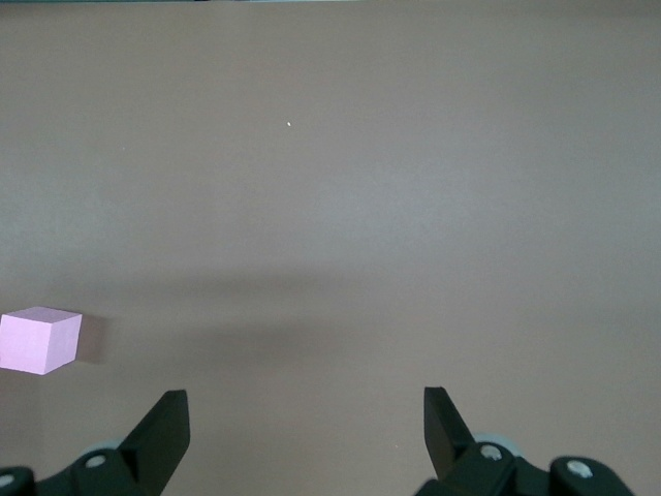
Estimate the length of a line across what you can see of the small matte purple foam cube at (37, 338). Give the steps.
Real span ≈ 8.5 cm
Edge pixels: (32, 372), (43, 306)
Span in the image = √((43 − 32)² + (372 − 306)²) = 67 px
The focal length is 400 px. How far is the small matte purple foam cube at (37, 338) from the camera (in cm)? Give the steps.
Distance from the camera = focal length × real span / span in the image = 400 × 8.5 / 67 = 50.7 cm
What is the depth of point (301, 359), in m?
0.53
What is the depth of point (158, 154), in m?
0.52
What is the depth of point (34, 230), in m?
0.53
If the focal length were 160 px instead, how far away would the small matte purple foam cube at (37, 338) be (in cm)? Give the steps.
Distance from the camera = focal length × real span / span in the image = 160 × 8.5 / 67 = 20.3 cm
